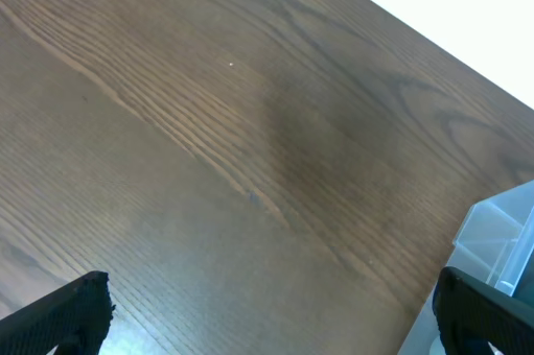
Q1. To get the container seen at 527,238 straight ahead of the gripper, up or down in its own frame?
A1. Move down.

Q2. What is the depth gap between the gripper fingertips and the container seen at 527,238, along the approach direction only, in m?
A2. Around 0.162 m to go.

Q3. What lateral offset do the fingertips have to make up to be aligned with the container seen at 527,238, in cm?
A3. It comes to 22.6 cm right.

